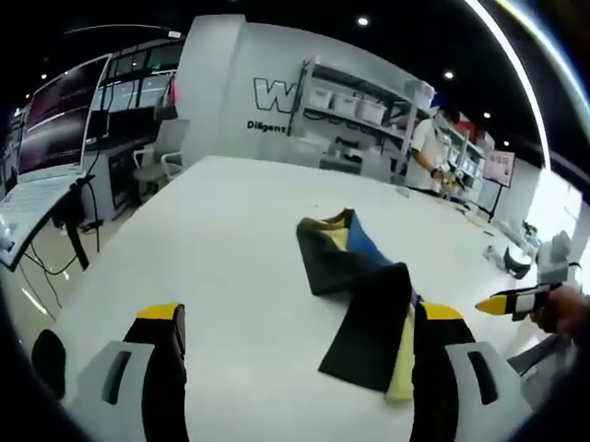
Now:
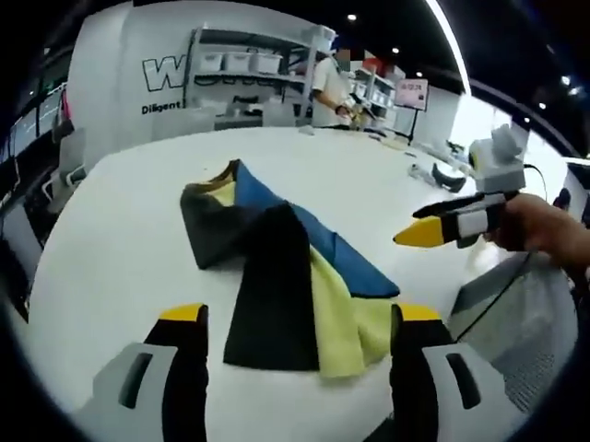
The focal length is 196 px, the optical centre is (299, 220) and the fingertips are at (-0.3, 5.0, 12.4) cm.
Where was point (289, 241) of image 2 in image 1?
[396, 296]
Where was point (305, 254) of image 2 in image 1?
[405, 309]
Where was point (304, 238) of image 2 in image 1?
[409, 297]
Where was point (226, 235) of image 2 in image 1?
[342, 275]
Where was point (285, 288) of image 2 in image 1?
[379, 327]
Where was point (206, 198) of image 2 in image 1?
[324, 237]
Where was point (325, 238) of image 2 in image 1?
[415, 299]
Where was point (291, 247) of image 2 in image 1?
[397, 298]
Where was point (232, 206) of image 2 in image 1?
[347, 252]
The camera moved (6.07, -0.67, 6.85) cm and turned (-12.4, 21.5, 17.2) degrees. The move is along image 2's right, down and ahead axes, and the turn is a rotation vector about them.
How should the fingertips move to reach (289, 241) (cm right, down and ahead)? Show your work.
Match in image 1: (396, 296)
Lens distortion: too large to triangulate
Depth ~ 20.1 cm
Right of the camera = (x - centre x) * depth / focal length = (289 - 299) * 20.1 / 196 = -1.0 cm
Down from the camera = (y - centre y) * depth / focal length = (241 - 220) * 20.1 / 196 = 2.2 cm
Offset = (right, down, depth) - fingertips = (-1.0, 2.2, 20.1) - (-0.3, 5.0, 12.4) = (-0.7, -2.8, 7.7) cm
Would the fingertips close on that exact spot? no
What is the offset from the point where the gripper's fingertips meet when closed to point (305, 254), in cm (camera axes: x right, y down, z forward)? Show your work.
Match in image 1: (405, 309)
Lens distortion: too large to triangulate
Depth ~ 19.2 cm
Right of the camera = (x - centre x) * depth / focal length = (305 - 299) * 19.2 / 196 = 0.6 cm
Down from the camera = (y - centre y) * depth / focal length = (254 - 220) * 19.2 / 196 = 3.3 cm
Offset = (right, down, depth) - fingertips = (0.6, 3.3, 19.2) - (-0.3, 5.0, 12.4) = (0.9, -1.7, 6.8) cm
Would the fingertips close on that exact spot? no
